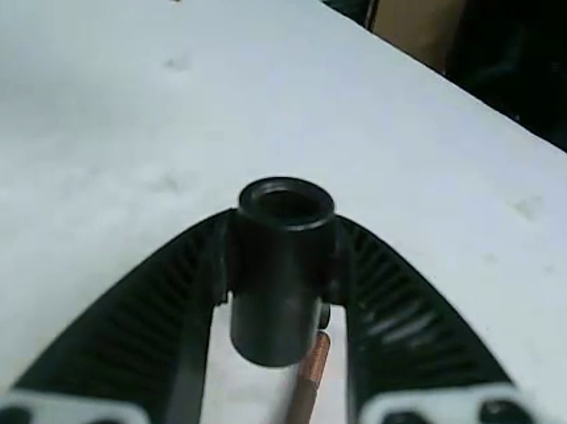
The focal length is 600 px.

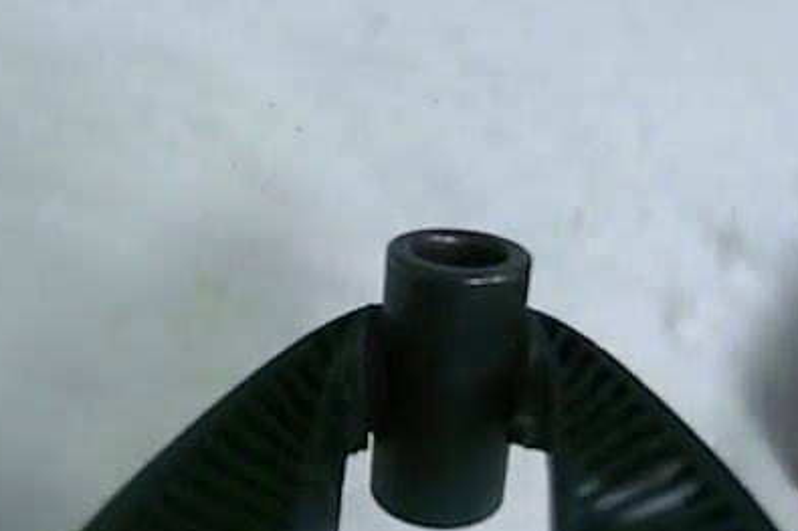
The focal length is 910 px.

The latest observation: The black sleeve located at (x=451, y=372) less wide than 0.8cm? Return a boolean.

false

